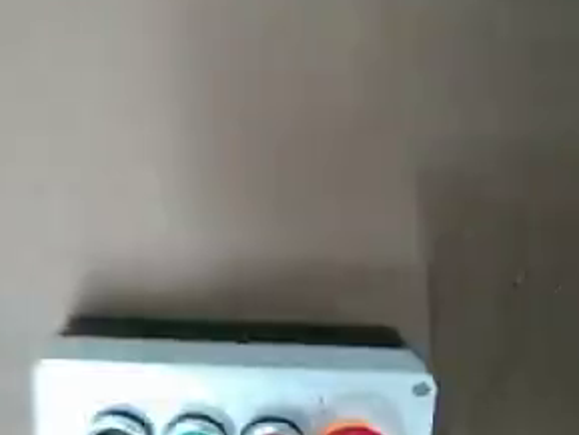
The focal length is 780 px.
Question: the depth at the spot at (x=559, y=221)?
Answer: about 39.5 centimeters

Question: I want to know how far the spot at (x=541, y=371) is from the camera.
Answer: about 40.7 centimeters

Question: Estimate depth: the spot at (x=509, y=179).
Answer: about 38.9 centimeters

